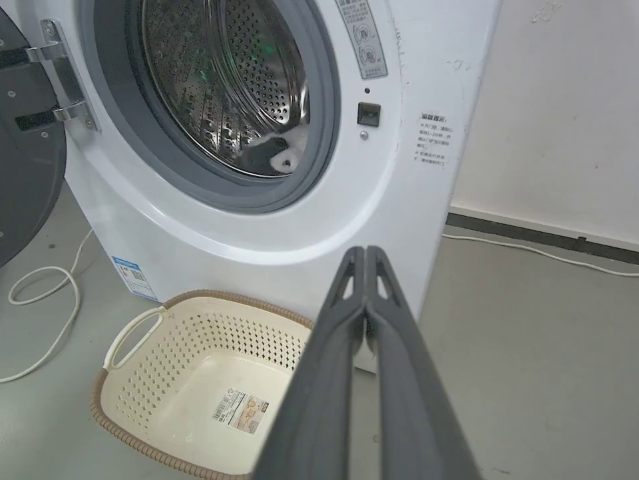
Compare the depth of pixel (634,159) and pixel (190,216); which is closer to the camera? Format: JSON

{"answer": "pixel (190,216)"}

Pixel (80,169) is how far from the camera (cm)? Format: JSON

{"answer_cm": 54.1}

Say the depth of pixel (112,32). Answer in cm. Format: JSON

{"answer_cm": 42.1}

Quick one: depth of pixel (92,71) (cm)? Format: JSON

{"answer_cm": 43.5}

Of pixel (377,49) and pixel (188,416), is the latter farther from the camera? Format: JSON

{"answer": true}

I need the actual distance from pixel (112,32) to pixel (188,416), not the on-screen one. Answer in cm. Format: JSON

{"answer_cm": 57.4}

